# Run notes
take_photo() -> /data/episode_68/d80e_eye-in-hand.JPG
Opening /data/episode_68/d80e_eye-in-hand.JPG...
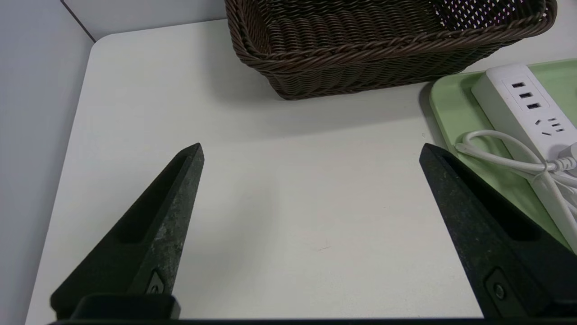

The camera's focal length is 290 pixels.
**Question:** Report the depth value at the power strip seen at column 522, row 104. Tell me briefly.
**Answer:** Somewhere near 293 millimetres.

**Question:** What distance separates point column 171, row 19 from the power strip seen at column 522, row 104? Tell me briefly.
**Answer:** About 450 millimetres apart.

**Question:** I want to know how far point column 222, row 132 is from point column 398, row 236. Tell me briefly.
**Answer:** approx 219 millimetres

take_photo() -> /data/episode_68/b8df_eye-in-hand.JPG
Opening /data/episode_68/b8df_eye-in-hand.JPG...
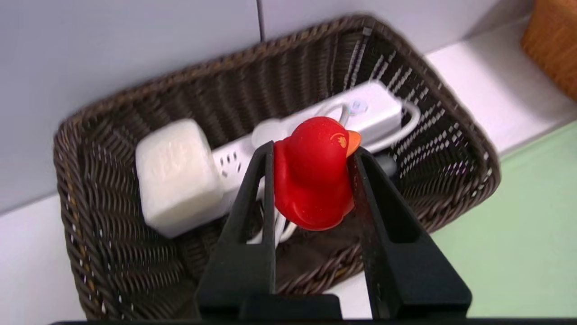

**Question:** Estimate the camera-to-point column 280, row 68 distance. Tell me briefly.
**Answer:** Point column 280, row 68 sits about 271 millimetres away.

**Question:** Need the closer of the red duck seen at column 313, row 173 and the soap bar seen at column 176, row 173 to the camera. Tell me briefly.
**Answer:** Looks like the red duck.

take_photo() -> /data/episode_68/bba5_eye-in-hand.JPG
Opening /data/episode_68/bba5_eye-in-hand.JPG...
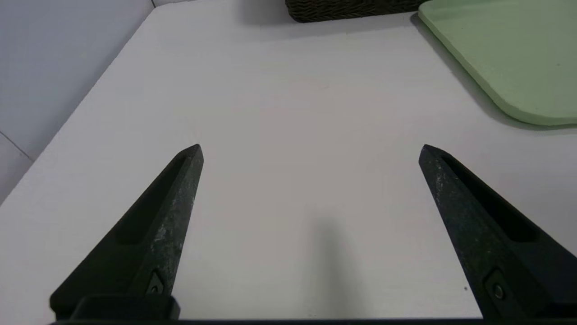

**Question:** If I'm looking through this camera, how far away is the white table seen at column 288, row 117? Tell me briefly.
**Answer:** Somewhere near 281 millimetres.

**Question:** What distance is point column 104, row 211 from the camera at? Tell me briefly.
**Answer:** Its depth is about 228 millimetres.

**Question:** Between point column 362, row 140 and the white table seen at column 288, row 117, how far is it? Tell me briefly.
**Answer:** 74 millimetres

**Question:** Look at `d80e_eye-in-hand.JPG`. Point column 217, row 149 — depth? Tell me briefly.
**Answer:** 329 millimetres.

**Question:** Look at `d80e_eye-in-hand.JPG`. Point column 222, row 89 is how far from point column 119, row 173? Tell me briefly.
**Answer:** Approximately 154 millimetres.

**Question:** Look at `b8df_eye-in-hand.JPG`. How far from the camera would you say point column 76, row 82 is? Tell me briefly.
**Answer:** Somewhere near 217 millimetres.

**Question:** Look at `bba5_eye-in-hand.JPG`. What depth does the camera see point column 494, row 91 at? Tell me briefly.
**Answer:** Roughly 259 millimetres.

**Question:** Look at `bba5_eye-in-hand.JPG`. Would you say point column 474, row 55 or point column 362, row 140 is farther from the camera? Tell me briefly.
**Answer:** I think point column 474, row 55.

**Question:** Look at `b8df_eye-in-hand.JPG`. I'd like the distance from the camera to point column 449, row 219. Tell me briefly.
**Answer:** I'd say 200 millimetres.

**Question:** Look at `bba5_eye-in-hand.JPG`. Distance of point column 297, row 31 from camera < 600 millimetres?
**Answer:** Yep.

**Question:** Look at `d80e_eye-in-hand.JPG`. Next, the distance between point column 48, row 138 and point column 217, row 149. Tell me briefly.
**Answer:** It's about 196 millimetres.

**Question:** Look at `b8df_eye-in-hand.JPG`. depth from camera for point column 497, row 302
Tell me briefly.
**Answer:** I'd estimate 257 millimetres.

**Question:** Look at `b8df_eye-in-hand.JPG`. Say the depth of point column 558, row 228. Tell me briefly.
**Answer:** The camera is 285 millimetres from point column 558, row 228.

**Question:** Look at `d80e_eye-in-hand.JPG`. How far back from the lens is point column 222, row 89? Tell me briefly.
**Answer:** 366 millimetres, roughly.

